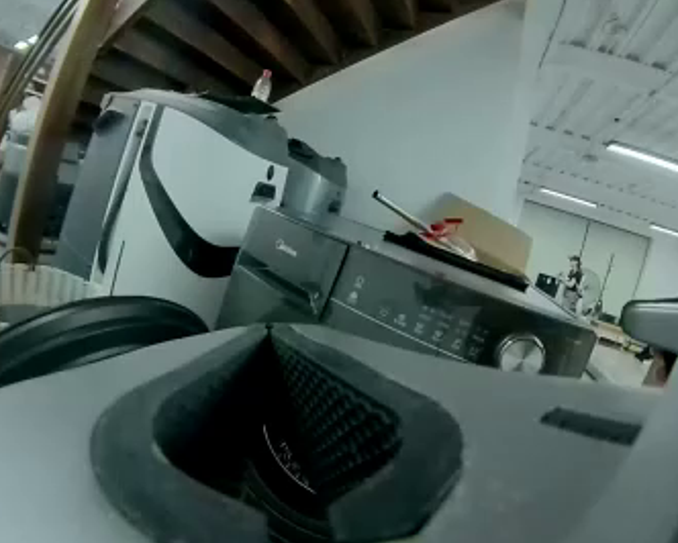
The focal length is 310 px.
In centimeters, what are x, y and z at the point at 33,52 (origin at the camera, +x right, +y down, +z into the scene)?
(-220.1, -146.6, 114.0)

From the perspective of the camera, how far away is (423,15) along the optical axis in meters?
1.52

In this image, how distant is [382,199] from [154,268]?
874 mm

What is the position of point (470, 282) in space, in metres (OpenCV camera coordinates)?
(0.184, 0.021, 0.446)

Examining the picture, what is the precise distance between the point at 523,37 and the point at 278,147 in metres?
1.73

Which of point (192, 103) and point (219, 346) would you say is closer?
point (219, 346)

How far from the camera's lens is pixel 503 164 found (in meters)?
1.67

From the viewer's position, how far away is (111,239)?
75.2 cm

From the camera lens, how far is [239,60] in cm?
146.8

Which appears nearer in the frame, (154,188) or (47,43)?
(154,188)

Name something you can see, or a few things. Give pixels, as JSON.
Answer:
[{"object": "door", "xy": [52, 348]}]

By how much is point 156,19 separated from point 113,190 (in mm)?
920

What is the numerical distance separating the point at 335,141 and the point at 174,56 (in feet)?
3.76

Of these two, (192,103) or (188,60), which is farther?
(188,60)

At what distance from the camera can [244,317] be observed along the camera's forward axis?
22.72 inches

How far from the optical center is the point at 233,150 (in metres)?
0.75

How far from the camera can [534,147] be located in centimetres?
415.1

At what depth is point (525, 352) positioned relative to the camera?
41.0 cm
